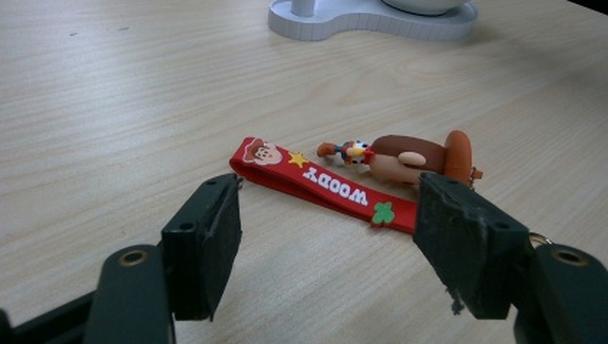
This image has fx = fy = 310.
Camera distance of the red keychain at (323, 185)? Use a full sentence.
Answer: Measured from the camera, the red keychain at (323, 185) is 14.3 centimetres away.
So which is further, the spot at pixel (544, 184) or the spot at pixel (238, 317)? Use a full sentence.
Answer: Of the spot at pixel (544, 184) and the spot at pixel (238, 317), the one sitting further away is the spot at pixel (544, 184).
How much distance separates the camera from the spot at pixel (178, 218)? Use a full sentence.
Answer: Looking through the camera, the spot at pixel (178, 218) is about 7.2 centimetres away.
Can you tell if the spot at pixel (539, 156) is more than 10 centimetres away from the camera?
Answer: yes
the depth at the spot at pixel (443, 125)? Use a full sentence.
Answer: The range from the camera to the spot at pixel (443, 125) is 20.5 centimetres.
